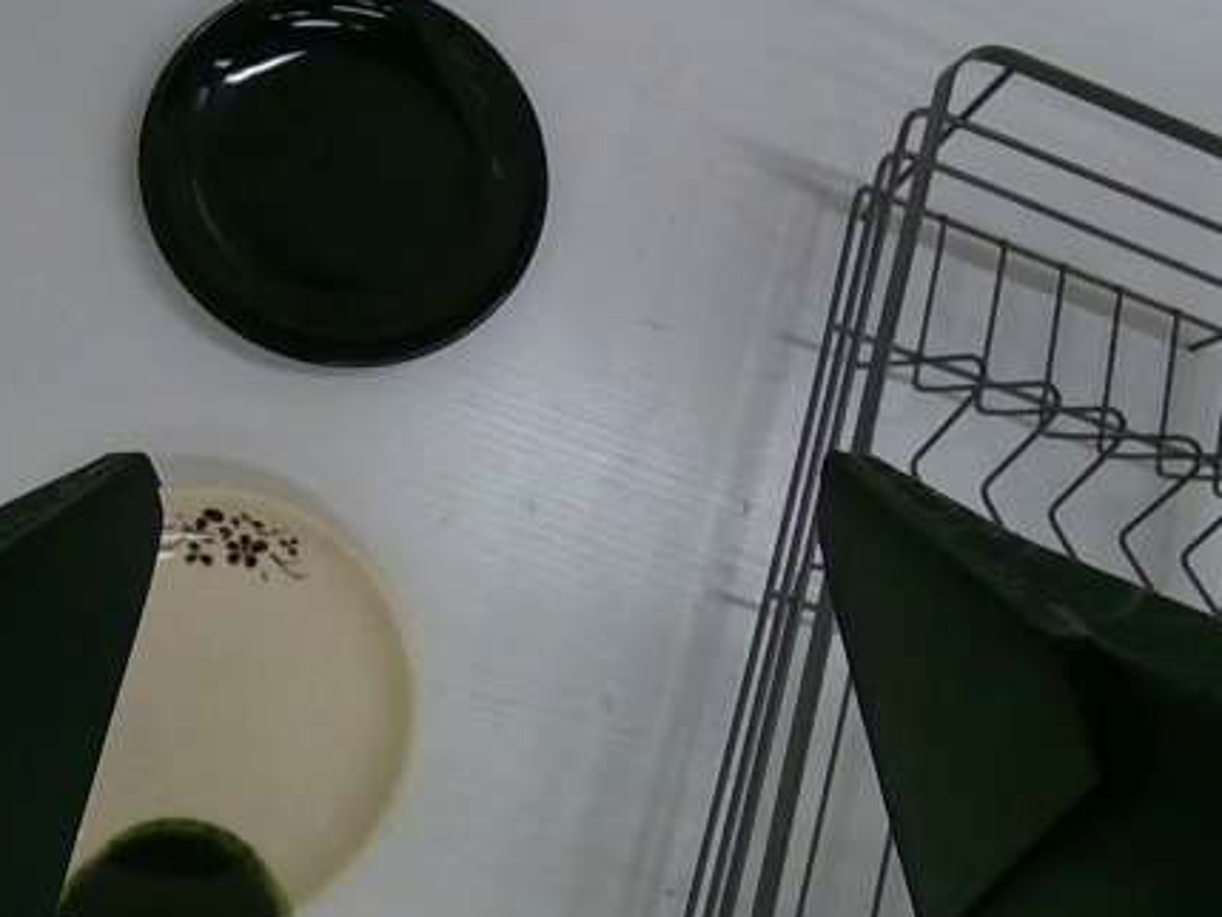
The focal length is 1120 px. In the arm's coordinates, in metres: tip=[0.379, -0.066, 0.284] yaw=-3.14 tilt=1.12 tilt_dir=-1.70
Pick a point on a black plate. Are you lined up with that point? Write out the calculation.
Black plate: pixel (340, 140)
Spot straight below the gripper: (323, 551)
Error right in the image: about 0.001 m
Error up in the image: about 0.154 m
Image right, in the arm's axes = (cos(yaw), sin(yaw)) = (cos(-3.14), sin(-3.14)) = (-1.000, -0.002)
Image up, in the arm's axes = (-sin(yaw), cos(yaw)) = (0.002, -1.000)
Move = error right * image right + error up * image up = 0.001 * (-1.000, -0.002) + 0.154 * (0.002, -1.000) = (-0.001, -0.154) m
New position = tip + move = (0.379, -0.066) + (-0.001, -0.154) = (0.378, -0.220) m
Distance to move = sqrt((-0.001)^2 + (-0.154)^2) = 0.154 m
Lined up (within 0.02 m)? 0.154 >= 0.02, so no
